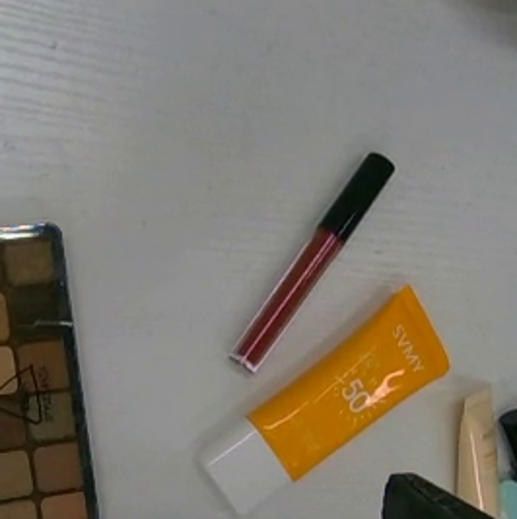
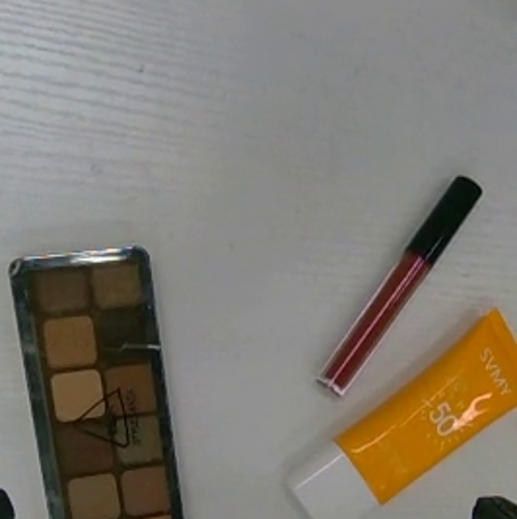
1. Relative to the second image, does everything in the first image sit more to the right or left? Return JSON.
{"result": "left"}
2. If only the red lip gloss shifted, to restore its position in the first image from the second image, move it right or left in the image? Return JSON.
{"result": "left"}
